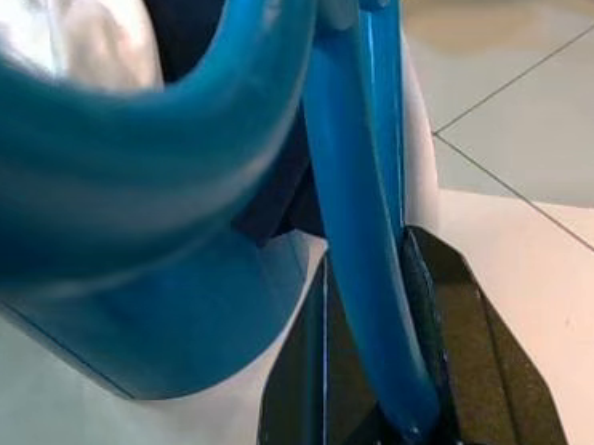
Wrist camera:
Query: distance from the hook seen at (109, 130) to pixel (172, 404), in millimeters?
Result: 524
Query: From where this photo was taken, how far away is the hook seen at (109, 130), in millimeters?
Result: 52
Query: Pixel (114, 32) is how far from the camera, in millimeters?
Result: 282
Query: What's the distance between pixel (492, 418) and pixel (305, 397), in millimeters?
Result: 20
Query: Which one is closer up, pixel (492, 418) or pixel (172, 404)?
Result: pixel (492, 418)
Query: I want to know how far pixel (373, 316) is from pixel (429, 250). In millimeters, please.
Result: 25
